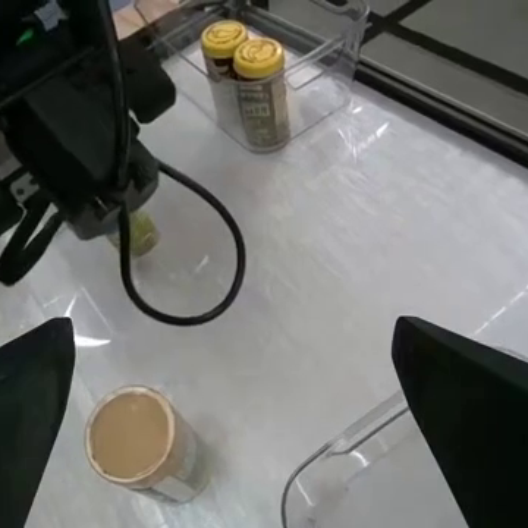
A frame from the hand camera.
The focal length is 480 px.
If a scanner bar swept this photo starting at its right side, which would it pass over sooner, the tan-lidded spice jar at (141, 442) or the lid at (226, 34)?
the lid
Sweeping your gaze up the frame from its lower edge, which would you notice first, the lid or the tan-lidded spice jar at (141, 442)?
the tan-lidded spice jar
If a photographer sorted just the tan-lidded spice jar at (141, 442) and the lid into near and far layers, would the lid go in the foreground or the background?
the background
To slide the tan-lidded spice jar at (141, 442) toward the centre of the photo, which side of it should I push, left or right?
left
Using a heat-style depth colormap where near is light and far is dark, would the olive-labelled jar at (258, 53) or the tan-lidded spice jar at (141, 442) be the darker patch? Answer the tan-lidded spice jar at (141, 442) or the olive-labelled jar at (258, 53).
the olive-labelled jar
